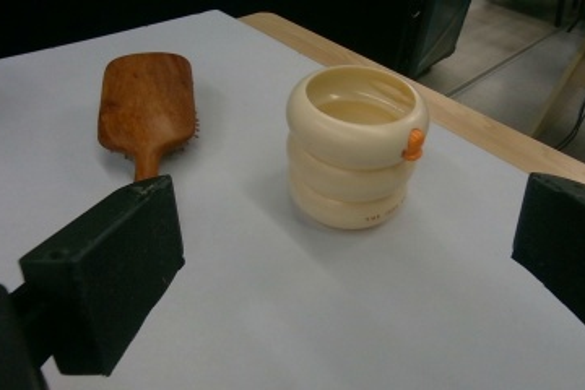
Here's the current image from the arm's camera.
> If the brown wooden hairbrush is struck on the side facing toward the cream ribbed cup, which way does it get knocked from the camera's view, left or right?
left
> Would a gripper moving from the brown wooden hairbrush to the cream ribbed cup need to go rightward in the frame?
yes
